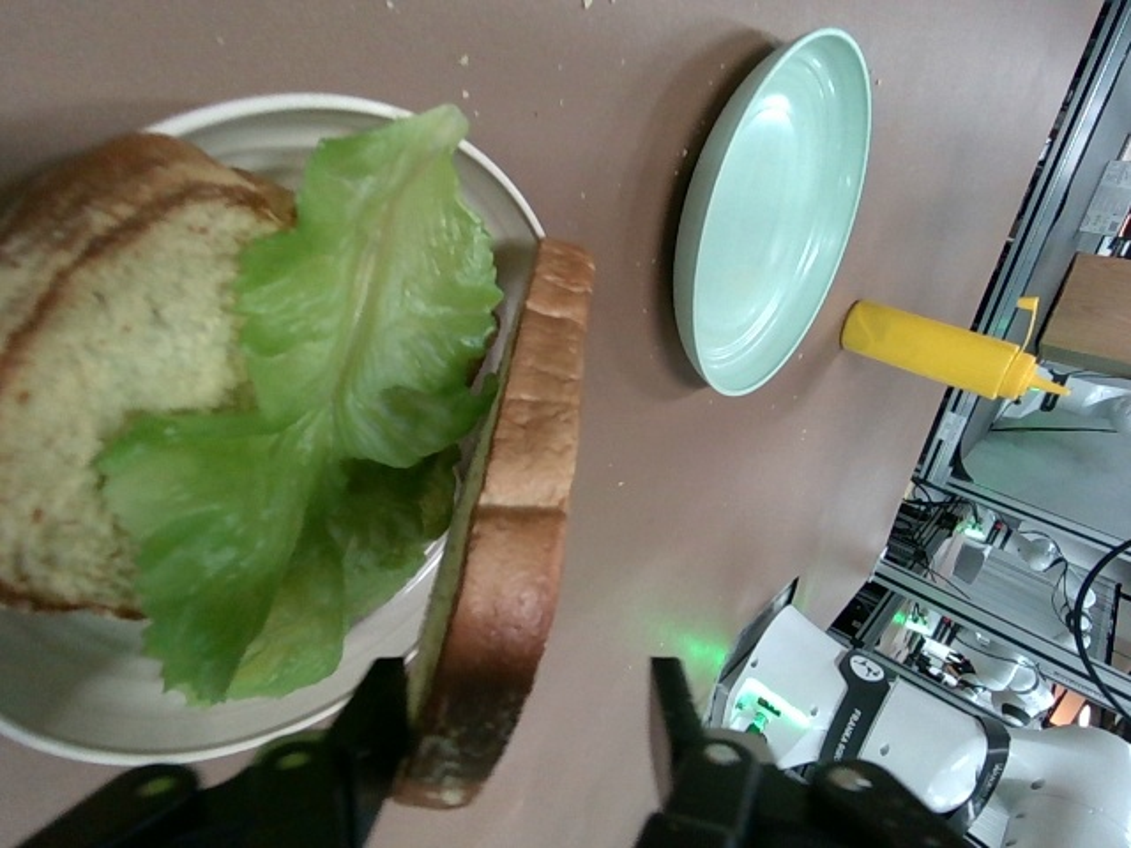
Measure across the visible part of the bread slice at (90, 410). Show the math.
Physical size ≈ 9.8 cm
Edge pixels: (35, 606), (167, 139)
Size in pixels = sqrt((167 - 35)^2 + (606 - 139)^2) = 485 px
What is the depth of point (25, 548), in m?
0.132
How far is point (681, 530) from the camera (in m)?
0.500
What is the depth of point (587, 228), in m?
0.289
